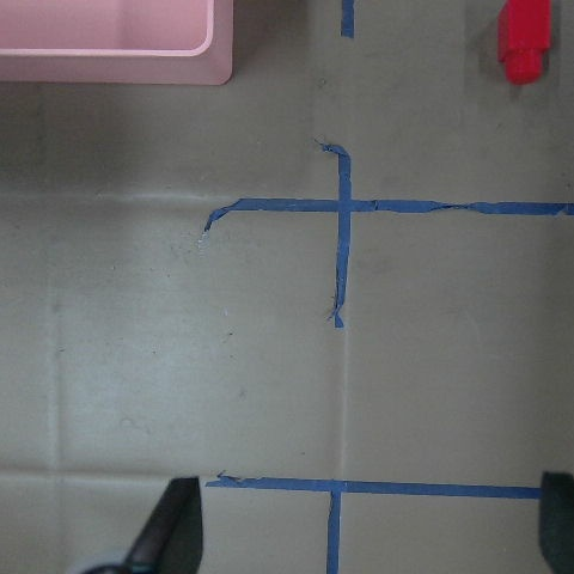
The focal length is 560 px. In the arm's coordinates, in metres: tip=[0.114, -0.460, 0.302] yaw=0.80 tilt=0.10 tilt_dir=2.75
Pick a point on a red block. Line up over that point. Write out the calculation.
Red block: pixel (527, 56)
Where the gripper would land: (356, 347)
Offset right in the image ≈ 0.134 m
Offset up in the image ≈ 0.222 m
Image right, in the arm's axes = (cos(yaw), sin(yaw)) = (cos(0.80), sin(0.80)) = (0.697, 0.717)
Image up, in the arm's axes = (-sin(yaw), cos(yaw)) = (-0.717, 0.697)
Move = offset right × image right + offset up × image up = 0.134 × (0.697, 0.717) + 0.222 × (-0.717, 0.697) = (-0.066, 0.251) m
New position = tip + move = (0.114, -0.460) + (-0.066, 0.251) = (0.048, -0.209) m
Distance to move = √((-0.066)² + 0.251²) = 0.260 m
Lined up to begin with (within 0.02 m)? 0.260 ≥ 0.02, so no
